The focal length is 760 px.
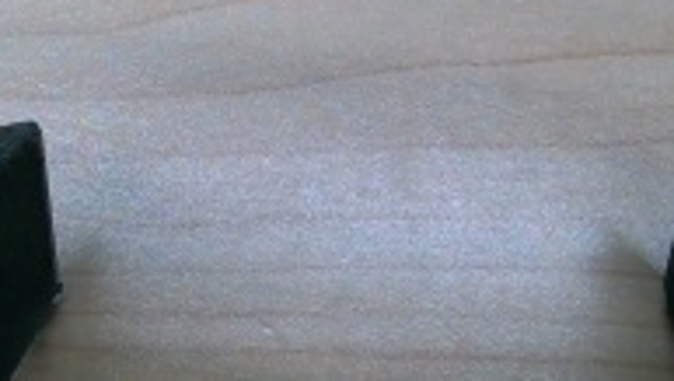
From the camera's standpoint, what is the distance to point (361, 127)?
110 millimetres

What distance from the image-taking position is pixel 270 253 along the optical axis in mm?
102

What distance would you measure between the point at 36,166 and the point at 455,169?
0.056 m

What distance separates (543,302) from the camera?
101 mm

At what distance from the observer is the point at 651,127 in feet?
0.369

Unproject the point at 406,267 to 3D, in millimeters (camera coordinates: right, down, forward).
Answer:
(9, 10, 102)

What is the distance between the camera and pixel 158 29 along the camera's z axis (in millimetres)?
116

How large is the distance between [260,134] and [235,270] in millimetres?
21

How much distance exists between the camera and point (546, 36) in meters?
0.118

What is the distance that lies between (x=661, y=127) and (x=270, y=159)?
0.187 feet

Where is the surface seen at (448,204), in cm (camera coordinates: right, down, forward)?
(1.5, 0.2, 10.6)

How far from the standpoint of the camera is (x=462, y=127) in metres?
0.111

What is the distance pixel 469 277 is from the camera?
0.102 meters

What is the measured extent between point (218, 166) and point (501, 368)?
4.6cm

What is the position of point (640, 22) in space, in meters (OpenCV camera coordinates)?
(0.048, -0.026, 0.120)

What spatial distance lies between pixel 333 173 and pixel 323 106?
1.1 cm

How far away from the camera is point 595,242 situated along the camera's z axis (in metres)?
0.105

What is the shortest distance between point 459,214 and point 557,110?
0.076 ft
